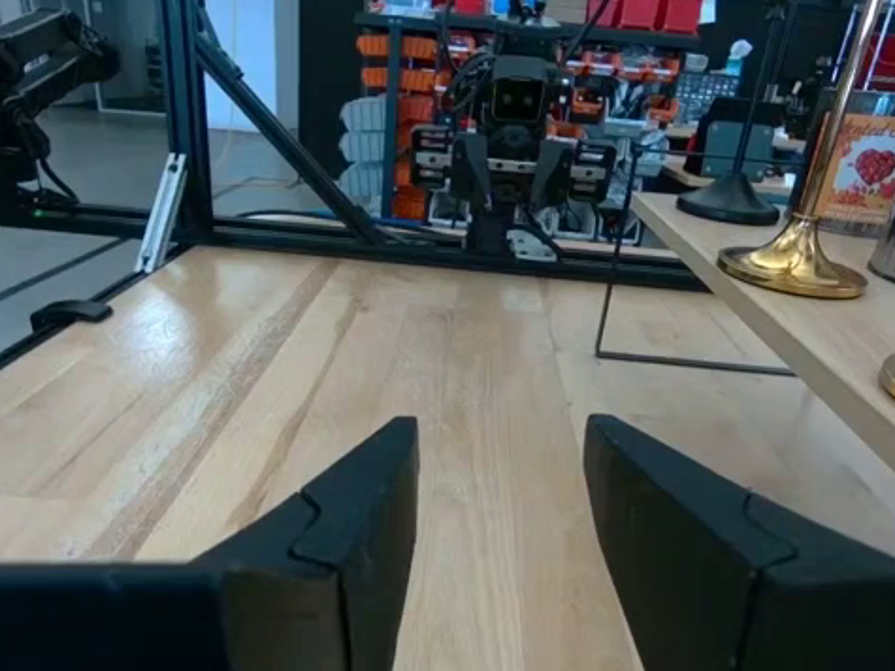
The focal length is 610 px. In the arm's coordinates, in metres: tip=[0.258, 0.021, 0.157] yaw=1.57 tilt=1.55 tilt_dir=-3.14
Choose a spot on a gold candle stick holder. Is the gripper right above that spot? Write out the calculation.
Gold candle stick holder: at (788, 266)
Going straight down, the gripper lands: below the image
Offset right in the image ≈ 0.152 m
Offset up in the image ≈ 0.183 m
Image right, in the arm's axes = (cos(yaw), sin(yaw)) = (cos(1.57), sin(1.57)) = (0.001, 1.000)
Image up, in the arm's axes = (-sin(yaw), cos(yaw)) = (-1.000, 0.001)
Move = offset right × image right + offset up × image up = 0.152 × (0.001, 1.000) + 0.183 × (-1.000, 0.001) = (-0.183, 0.152) m
New position = tip + move = (0.258, 0.021) + (-0.183, 0.152) = (0.075, 0.173) m
Distance to move = √((-0.183)² + 0.152²) = 0.238 m
Lined up (within 0.02 m)? 0.238 ≥ 0.02, so no
